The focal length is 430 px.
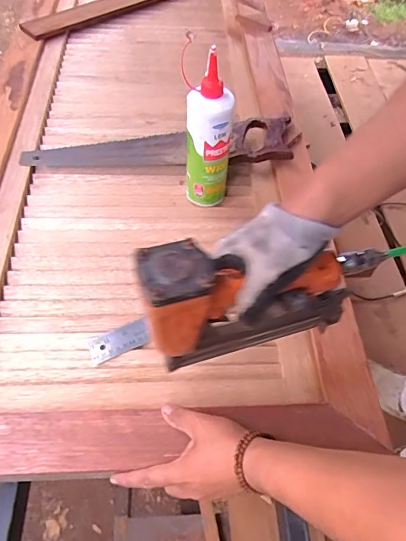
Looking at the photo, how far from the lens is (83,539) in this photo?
1.470 meters

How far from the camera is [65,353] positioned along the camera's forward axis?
55.9cm

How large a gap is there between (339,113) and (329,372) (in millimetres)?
1454

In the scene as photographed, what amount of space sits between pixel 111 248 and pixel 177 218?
0.119 meters

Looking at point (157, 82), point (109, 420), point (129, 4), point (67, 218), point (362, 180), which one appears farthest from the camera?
point (129, 4)

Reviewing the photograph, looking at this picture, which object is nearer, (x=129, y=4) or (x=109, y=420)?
(x=109, y=420)

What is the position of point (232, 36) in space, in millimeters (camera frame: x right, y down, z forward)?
(73, -573, 1058)

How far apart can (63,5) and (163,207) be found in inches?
27.02

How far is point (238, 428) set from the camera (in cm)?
44.5

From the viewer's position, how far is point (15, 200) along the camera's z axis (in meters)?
0.696

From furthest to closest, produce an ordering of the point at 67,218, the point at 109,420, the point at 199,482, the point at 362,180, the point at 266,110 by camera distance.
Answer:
the point at 266,110 → the point at 67,218 → the point at 109,420 → the point at 199,482 → the point at 362,180

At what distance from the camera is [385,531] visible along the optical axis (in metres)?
0.259

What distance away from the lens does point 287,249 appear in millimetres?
358

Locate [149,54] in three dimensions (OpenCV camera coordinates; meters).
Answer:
(-0.123, -0.502, 1.004)

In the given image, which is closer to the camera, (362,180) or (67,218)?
(362,180)

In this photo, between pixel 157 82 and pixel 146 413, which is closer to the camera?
pixel 146 413

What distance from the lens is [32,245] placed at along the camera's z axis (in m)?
0.657

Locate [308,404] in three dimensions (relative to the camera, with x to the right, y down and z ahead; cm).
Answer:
(12.6, 16.0, 51.6)

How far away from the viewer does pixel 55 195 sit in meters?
0.720

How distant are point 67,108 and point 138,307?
19.04 inches

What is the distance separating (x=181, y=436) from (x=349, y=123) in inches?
61.53

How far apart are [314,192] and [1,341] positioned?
0.438 metres

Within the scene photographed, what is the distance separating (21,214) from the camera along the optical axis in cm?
68.6
